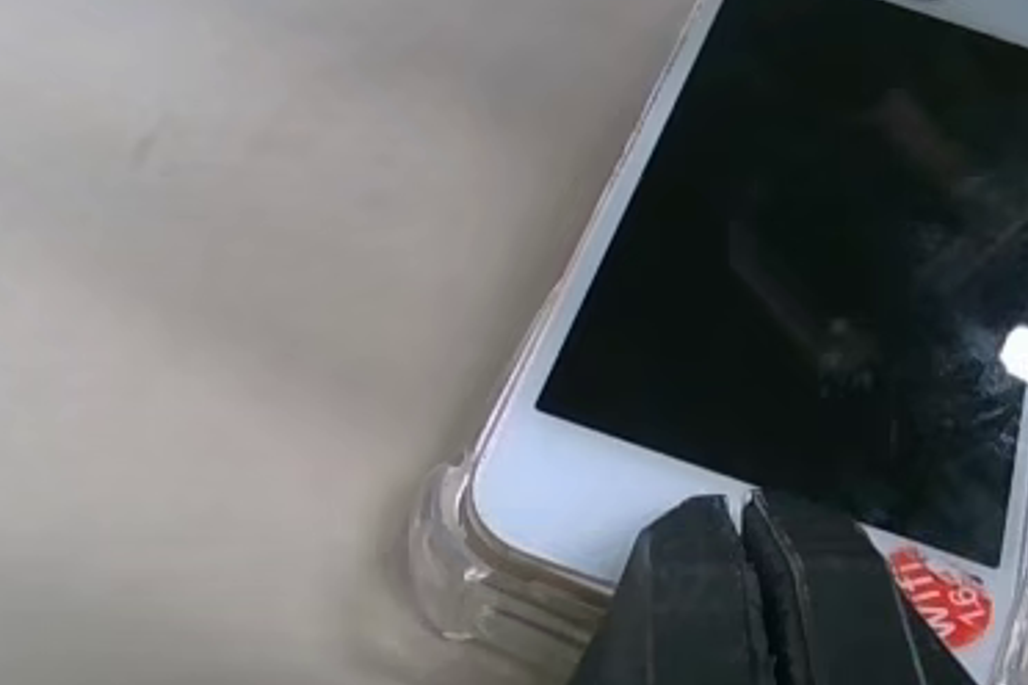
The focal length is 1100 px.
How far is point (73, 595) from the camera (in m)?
0.104
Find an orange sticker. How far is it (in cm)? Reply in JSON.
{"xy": [952, 597], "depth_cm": 10.5}
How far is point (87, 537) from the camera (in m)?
0.108
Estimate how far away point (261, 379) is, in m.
0.123
